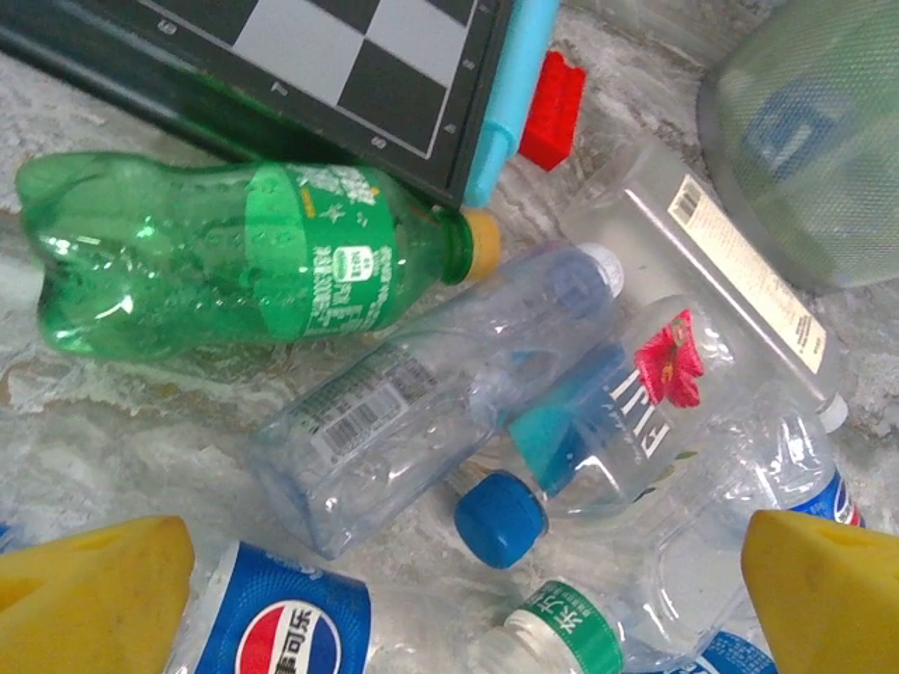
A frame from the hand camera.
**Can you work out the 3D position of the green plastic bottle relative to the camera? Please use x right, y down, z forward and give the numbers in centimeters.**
-7.7, -2.1, 14.7

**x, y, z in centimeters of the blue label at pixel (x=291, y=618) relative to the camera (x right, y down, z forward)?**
-4.3, 7.4, 14.4

